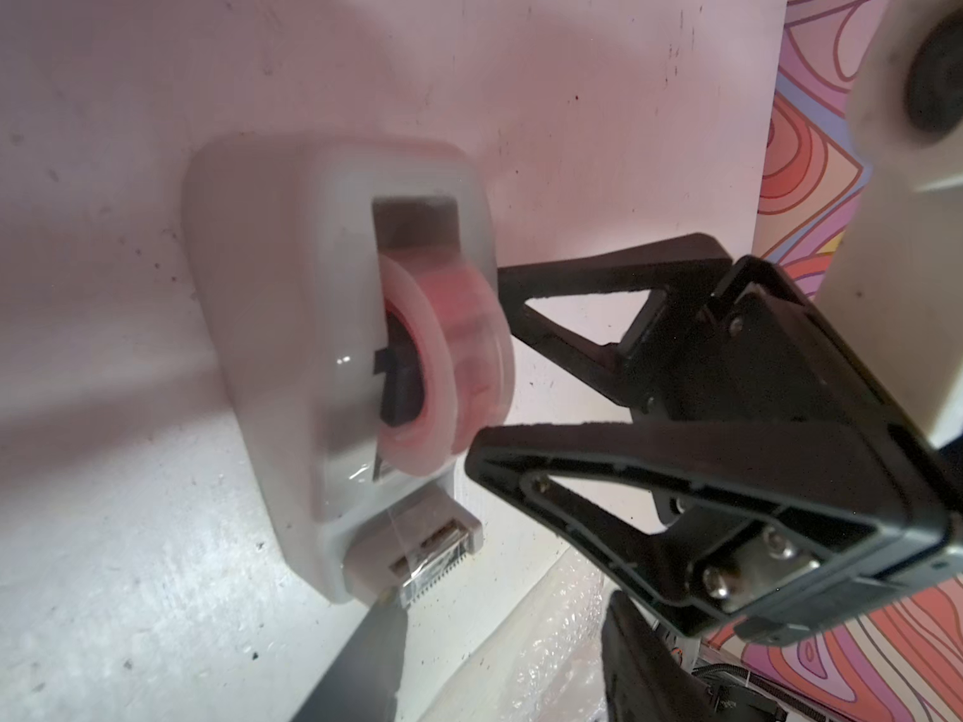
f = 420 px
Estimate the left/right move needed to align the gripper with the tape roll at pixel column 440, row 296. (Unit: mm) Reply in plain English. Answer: About 12 millimeters to the left, I think.
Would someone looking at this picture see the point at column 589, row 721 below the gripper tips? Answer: Yes.
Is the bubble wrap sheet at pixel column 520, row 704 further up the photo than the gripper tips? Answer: No.
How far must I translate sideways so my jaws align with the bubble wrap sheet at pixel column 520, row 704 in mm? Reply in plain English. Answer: From here, 14 millimeters to the right.
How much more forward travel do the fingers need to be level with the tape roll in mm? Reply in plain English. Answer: That'd be 23 millimeters.
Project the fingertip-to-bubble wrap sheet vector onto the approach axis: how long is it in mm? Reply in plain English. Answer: Close to 91 millimeters.
